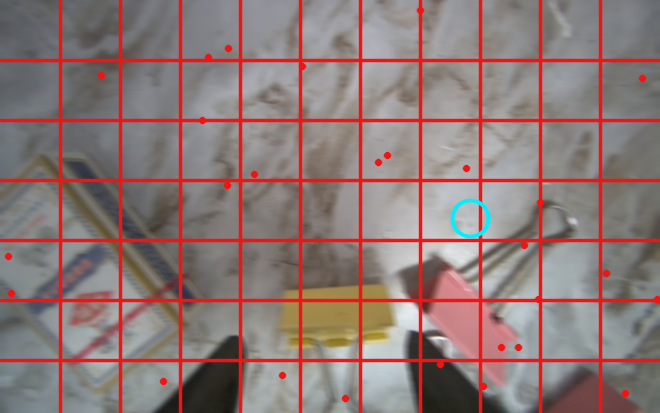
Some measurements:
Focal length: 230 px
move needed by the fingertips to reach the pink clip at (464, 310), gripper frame 63 millimetres right, 4 millimetres up, 13 millimetres forward
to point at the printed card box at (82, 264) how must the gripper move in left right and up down 103 millimetres left, 27 millimetres up
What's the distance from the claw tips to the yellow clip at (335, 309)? 15 millimetres
